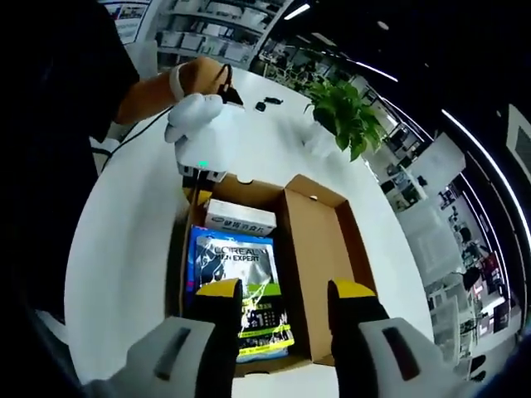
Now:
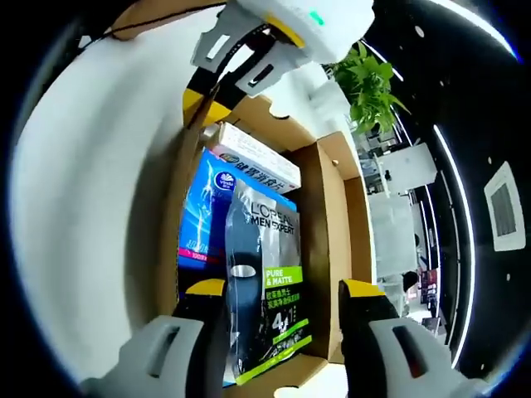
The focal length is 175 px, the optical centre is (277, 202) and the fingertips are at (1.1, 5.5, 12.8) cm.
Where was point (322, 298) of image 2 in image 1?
[298, 305]
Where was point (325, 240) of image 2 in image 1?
[294, 261]
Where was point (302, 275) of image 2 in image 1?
[280, 290]
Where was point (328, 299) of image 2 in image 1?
[302, 307]
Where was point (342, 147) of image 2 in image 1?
[311, 184]
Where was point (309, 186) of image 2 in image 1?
[284, 223]
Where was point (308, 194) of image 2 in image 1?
[284, 229]
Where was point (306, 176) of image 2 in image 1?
[283, 216]
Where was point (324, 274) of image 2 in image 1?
[297, 286]
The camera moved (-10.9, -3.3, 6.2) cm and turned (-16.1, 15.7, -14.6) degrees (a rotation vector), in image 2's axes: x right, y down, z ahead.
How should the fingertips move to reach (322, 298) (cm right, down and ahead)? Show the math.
Same point in image 1: (298, 305)
Lens distortion: too large to triangulate
Depth by eye ~ 16.6 cm
Right of the camera ~ 4.8 cm
Down from the camera ~ 10.4 cm
From the fingertips = (right, down, depth) - fingertips = (4.8, 10.4, 16.6) - (1.1, 5.5, 12.8) = (3.7, 4.9, 3.8) cm
Between the fingers? no
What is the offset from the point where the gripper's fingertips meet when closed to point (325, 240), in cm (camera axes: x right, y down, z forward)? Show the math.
Same point in image 1: (294, 261)
Lens distortion: small
With the camera's turn undone = (294, 261) rotated by (16.1, -15.7, 14.6) degrees = (237, 207)
Parallax in x = 237 - 325 = -88 px
Pixels from centre = 237 - 277 = -40 px
Depth = (focal length * move right - pixels from centre * move ahead) / parallax = (175 * (-10.9) - (-40) * 6.2) / (-88) = (-1907.5 - (-248)) / (-88) = -1659.5 / (-88) = 18.9 cm
Right of the camera ~ 5.4 cm
Down from the camera ~ 4.3 cm
From the fingertips = (right, down, depth) - fingertips = (5.4, 4.3, 18.9) - (1.1, 5.5, 12.8) = (4.3, -1.2, 6.1) cm
Between the fingers? no
